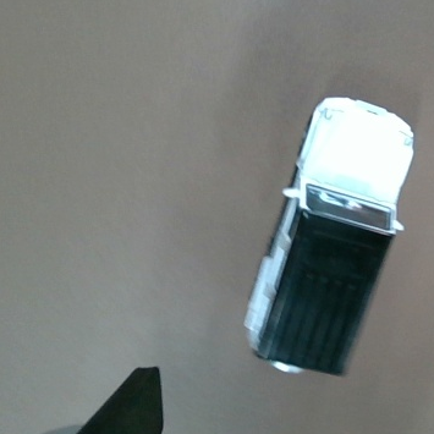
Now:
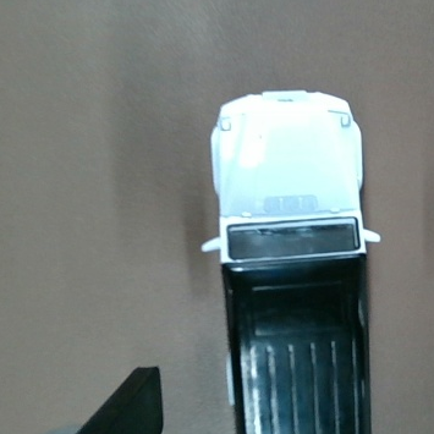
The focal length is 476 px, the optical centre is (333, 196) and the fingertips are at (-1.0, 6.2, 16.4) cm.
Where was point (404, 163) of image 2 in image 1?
[432, 182]
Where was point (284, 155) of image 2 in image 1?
[361, 148]
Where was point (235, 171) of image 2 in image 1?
[322, 149]
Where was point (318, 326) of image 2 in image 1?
[345, 271]
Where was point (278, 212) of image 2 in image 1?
[342, 186]
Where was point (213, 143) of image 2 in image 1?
[313, 122]
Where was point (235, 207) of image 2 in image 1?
[315, 173]
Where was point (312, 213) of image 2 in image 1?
[364, 195]
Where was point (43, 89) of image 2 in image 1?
[198, 32]
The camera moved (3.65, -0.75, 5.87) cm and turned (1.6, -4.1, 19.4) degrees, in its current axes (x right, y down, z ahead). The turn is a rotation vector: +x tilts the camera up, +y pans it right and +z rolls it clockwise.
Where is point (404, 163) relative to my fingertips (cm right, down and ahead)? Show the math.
Match in image 1: (432, 182)
Lens distortion: small
Without the rotation = (432, 182) rotated by (-1.6, 4.1, -19.4) degrees = (459, 157)
Parallax in x = 459 - 404 = 55 px
Pixels from centre = 459 - 333 = 126 px
Depth = (focal length * move right - pixels from centre * move ahead) / parallax = (476 * 3.65 - 126 * 5.87) / 55 = (1737.4 - 739.62) / 55 = 997.78 / 55 = 18.1 cm
Right of the camera = (x - centre x) * depth / focal length = (404 - 333) * 18.1 / 476 = 2.7 cm
Down from the camera = (y - centre y) * depth / focal length = (163 - 196) * 18.1 / 476 = -1.3 cm
From the fingertips = (right, down, depth) - fingertips = (2.7, -1.3, 18.1) - (-1.0, 6.2, 16.4) = (3.7, -7.5, 1.7) cm
Would the fingertips close on that exact spot? no
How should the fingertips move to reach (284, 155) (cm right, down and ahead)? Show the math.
Match in image 1: (361, 148)
Lens distortion: small
Without the rotation = (361, 148) rotated by (-1.6, 4.1, -19.4) degrees = (379, 149)
Parallax in x = 379 - 284 = 95 px
Pixels from centre = 379 - 333 = 46 px
Depth = (focal length * move right - pixels from centre * move ahead) / parallax = (476 * 3.65 - 46 * 5.87) / 95 = (1737.4 - 270.02) / 95 = 1467.38 / 95 = 15.4 cm
Right of the camera = (x - centre x) * depth / focal length = (284 - 333) * 15.4 / 476 = -1.6 cm
Down from the camera = (y - centre y) * depth / focal length = (155 - 196) * 15.4 / 476 = -1.3 cm
From the fingertips = (right, down, depth) - fingertips = (-1.6, -1.3, 15.4) - (-1.0, 6.2, 16.4) = (-0.6, -7.5, -1.0) cm
Would the fingertips close on that exact spot? no
